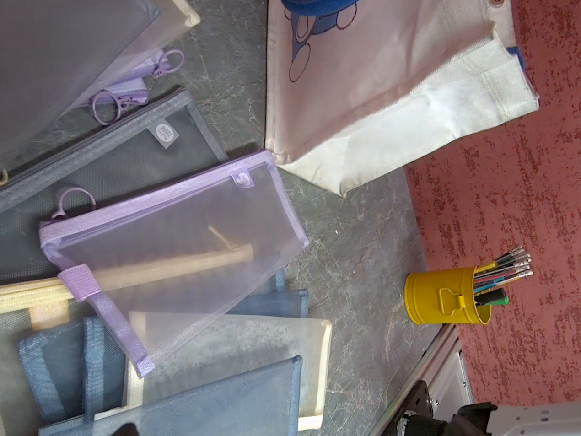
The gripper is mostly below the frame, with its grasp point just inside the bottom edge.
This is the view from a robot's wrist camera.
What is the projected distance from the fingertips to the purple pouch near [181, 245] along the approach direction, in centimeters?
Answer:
18.4cm
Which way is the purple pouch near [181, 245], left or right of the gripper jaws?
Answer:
left
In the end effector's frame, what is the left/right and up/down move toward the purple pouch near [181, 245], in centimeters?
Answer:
left by 9.9cm, down by 2.3cm
